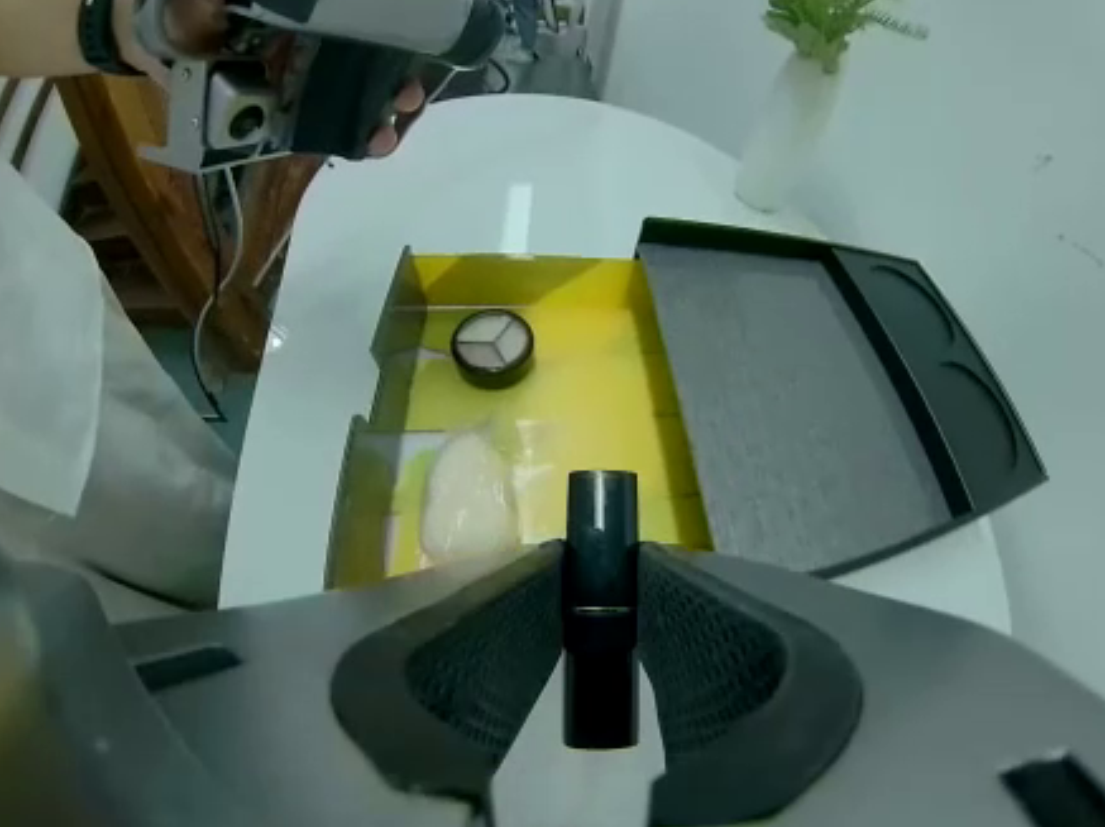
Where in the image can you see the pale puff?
(463, 494)
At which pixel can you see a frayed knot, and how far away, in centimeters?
not found
